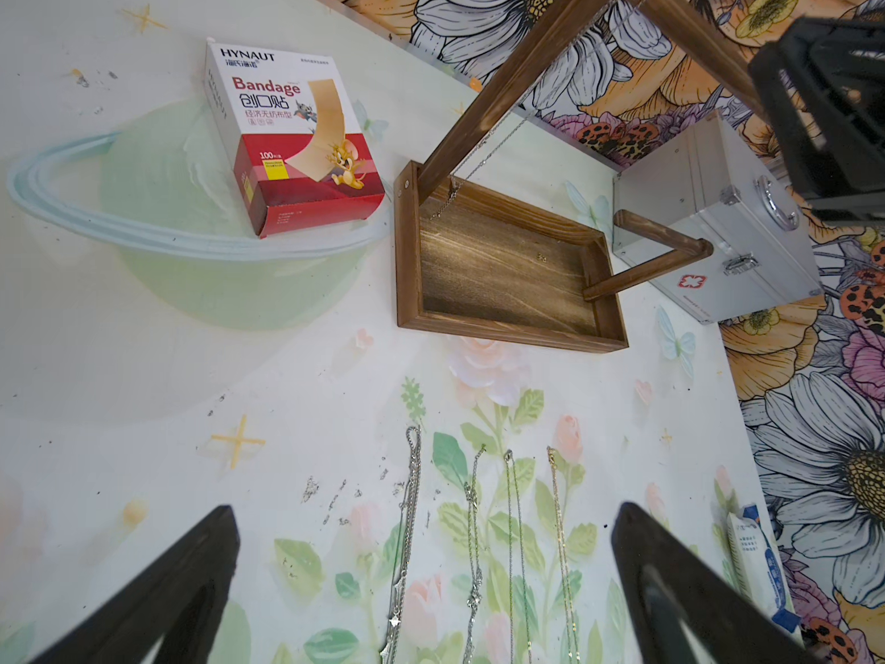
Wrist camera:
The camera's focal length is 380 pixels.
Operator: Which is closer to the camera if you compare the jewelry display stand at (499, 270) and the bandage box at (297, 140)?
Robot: The bandage box.
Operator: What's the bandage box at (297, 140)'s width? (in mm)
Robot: roughly 109 millimetres
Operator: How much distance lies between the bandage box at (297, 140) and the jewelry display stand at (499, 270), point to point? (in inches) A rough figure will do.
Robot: Somewhere around 10 inches.
